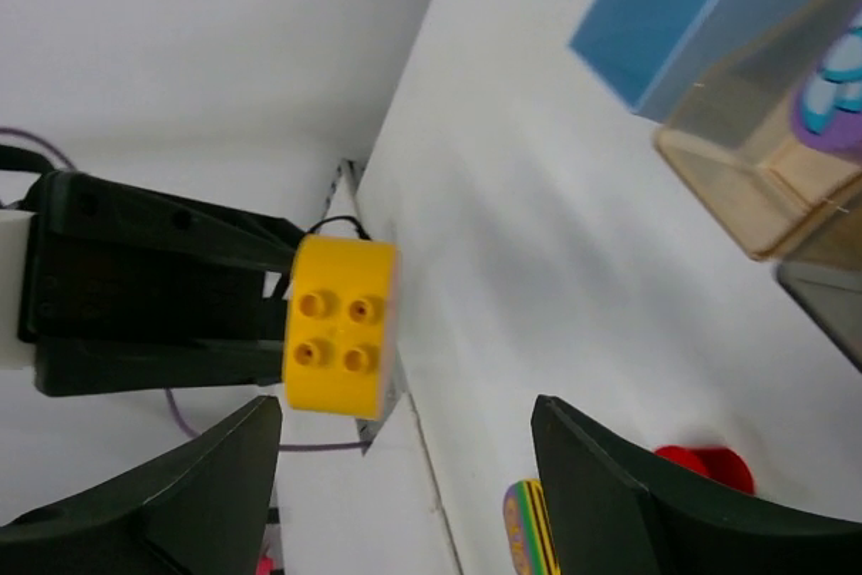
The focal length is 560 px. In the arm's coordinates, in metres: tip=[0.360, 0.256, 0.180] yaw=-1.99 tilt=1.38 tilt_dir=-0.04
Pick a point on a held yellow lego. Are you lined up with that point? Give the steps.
Held yellow lego: at (339, 323)
Spot straight below the gripper: (812, 433)
Error right in the image ≈ -0.027 m
Error up in the image ≈ 0.029 m
Image right, in the arm's axes = (cos(yaw), sin(yaw)) = (cos(-1.99), sin(-1.99)) = (-0.407, -0.913)
Image up, in the arm's axes = (-sin(yaw), cos(yaw)) = (0.913, -0.407)
Move = error right * image right + error up * image up = -0.027 * (-0.407, -0.913) + 0.029 * (0.913, -0.407) = (0.037, 0.013) m
New position = tip + move = (0.360, 0.256) + (0.037, 0.013) = (0.397, 0.269) m
Length of the move = sqrt(0.037^2 + 0.013^2) = 0.039 m
Lined up (within 0.02 m)? 0.039 >= 0.02, so no
